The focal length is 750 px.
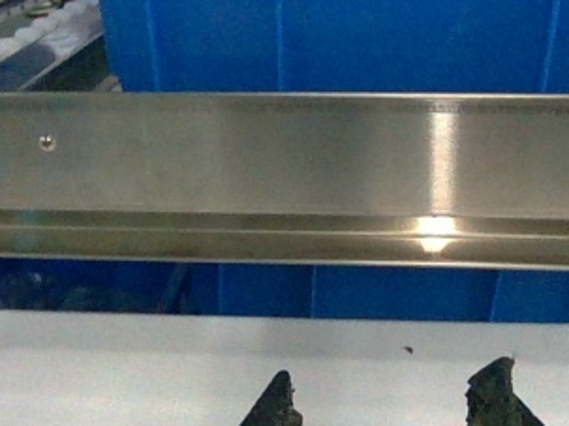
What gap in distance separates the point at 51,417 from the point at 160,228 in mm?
130

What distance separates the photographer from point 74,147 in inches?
15.51

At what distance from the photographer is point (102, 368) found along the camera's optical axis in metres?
0.469

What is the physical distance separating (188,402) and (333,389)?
0.084 meters

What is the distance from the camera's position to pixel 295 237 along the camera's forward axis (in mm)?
412

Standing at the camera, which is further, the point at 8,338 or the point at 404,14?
the point at 8,338

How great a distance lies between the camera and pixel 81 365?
18.59 inches

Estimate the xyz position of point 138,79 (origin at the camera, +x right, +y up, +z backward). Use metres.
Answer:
(-0.076, 0.070, -0.403)

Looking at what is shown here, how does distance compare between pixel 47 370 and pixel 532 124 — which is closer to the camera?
pixel 532 124

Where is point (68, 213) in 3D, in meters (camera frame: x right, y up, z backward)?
(-0.117, 0.000, -0.420)

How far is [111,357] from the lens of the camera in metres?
0.476

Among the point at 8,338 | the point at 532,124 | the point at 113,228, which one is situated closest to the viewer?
the point at 532,124

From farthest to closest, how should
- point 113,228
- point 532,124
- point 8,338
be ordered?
point 8,338 → point 113,228 → point 532,124

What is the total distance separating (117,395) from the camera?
451mm

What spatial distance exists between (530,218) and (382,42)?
4.67 inches

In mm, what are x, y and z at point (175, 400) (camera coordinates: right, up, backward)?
(-63, -109, -444)

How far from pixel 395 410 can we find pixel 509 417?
35.7 centimetres

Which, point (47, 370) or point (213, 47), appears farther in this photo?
point (47, 370)

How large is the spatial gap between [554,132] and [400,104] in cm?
7.5

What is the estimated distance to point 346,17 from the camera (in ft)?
1.226

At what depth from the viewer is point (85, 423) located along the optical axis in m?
0.436

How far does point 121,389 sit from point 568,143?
28.6 cm

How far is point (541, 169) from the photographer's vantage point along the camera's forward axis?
373 millimetres
